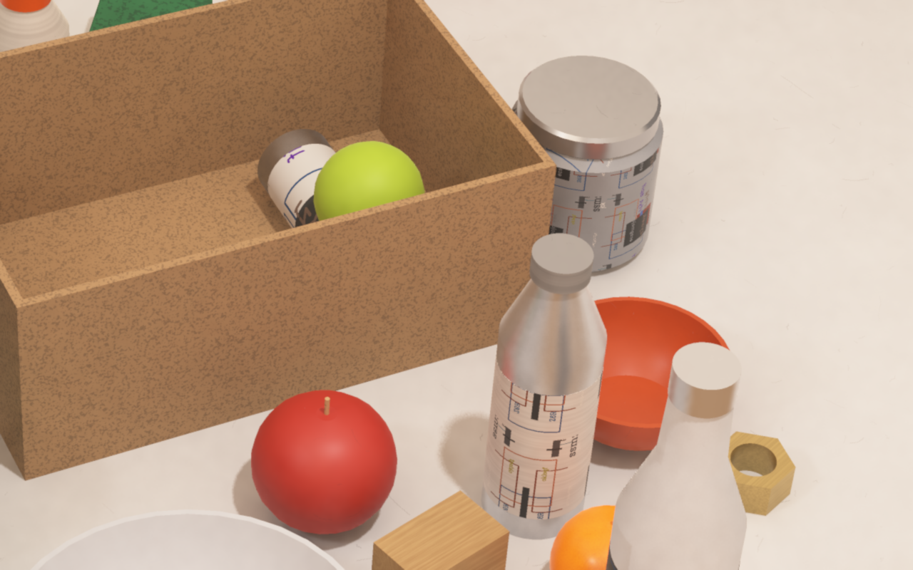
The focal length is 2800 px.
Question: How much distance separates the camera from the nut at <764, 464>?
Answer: It's about 1.5m away.

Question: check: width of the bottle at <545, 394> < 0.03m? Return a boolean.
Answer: false

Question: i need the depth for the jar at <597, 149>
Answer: 1.5m, roughly.

